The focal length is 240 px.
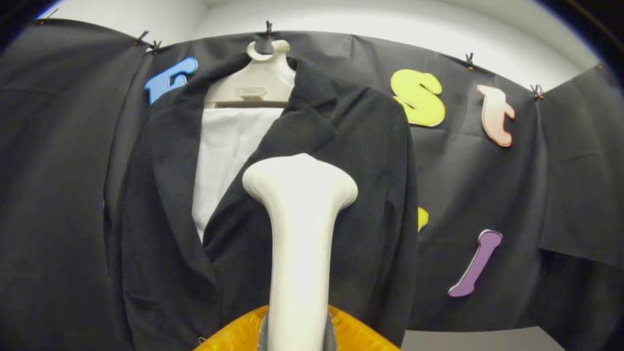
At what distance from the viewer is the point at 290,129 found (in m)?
0.257

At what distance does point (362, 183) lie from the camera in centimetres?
26.0

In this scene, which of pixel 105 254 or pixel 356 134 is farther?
pixel 105 254

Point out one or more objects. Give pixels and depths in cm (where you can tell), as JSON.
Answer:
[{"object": "cream-white garment steamer", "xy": [298, 268], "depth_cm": 11.7}, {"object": "pale hanger", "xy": [256, 79]}, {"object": "black jacket", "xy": [378, 179], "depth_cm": 26.4}, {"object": "white shirt", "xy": [227, 157], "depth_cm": 27.4}]

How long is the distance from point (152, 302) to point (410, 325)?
0.784m

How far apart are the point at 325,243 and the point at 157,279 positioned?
25.2 cm

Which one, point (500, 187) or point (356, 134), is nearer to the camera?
point (356, 134)

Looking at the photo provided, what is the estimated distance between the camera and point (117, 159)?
69.5 centimetres

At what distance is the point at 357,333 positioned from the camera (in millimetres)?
91

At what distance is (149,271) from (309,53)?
2.943 feet

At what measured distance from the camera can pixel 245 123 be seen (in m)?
0.282

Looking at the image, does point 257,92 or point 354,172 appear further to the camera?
point 257,92

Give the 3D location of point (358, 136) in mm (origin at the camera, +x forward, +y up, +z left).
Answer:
(277, 54, -54)

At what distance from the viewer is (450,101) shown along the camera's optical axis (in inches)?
27.28

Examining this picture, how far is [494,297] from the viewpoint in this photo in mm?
589

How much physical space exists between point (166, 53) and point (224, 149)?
1033 mm

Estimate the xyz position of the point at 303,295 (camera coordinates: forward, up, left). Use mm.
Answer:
(106, -69, 4)

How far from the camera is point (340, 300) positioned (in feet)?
0.727
